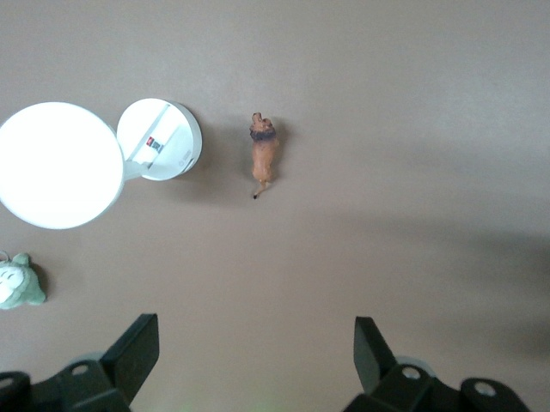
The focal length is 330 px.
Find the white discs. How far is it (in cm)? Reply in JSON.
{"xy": [159, 140], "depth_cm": 48.2}
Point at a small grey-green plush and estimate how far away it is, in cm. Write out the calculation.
Position in the image: (19, 284)
Edges: (15, 255), (23, 304)
Size in the image = sqrt((23 - 15)**2 + (304 - 255)**2) = 50 px
True size ~ 9.0 cm
Distance from the camera = focal length * true size / size in the image = 330 * 9.0 / 50 = 59.4 cm
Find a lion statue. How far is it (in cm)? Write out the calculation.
Position in the image: (264, 154)
Edges: (252, 155), (275, 154)
Size in the image = sqrt((275 - 252)**2 + (155 - 154)**2) = 23 px
True size ~ 3.3 cm
Distance from the camera = focal length * true size / size in the image = 330 * 3.3 / 23 = 47.3 cm
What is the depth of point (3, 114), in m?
0.539
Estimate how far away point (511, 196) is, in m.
0.471
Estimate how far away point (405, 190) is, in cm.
48.8
